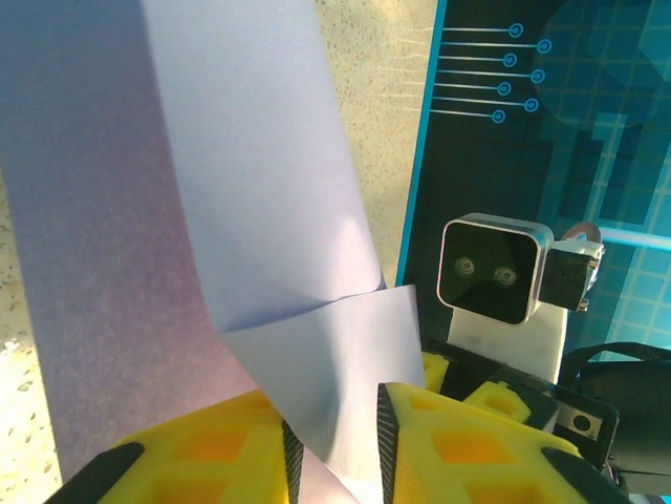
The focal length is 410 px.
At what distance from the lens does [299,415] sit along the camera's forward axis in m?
0.083

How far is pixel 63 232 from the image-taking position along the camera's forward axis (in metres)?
0.127

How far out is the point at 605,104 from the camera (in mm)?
512

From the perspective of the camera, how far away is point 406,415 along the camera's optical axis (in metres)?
0.072

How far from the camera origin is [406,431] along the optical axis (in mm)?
67

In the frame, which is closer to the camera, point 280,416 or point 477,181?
point 280,416

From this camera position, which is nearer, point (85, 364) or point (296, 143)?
point (296, 143)

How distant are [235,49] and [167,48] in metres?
0.012

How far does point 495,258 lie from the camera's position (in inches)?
6.80

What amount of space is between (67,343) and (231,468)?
10.9 cm

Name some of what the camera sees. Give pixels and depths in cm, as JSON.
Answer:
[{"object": "paper", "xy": [241, 156], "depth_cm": 7.4}]

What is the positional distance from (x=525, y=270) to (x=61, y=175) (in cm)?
17.0

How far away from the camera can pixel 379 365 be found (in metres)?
0.107

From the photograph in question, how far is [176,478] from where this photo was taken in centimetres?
5.7

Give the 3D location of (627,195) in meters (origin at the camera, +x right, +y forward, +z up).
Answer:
(0.377, 0.521, 0.072)

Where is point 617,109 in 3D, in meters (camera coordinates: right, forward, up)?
(0.354, 0.508, 0.178)

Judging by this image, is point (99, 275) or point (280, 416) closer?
point (280, 416)

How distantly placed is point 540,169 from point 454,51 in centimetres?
20.4
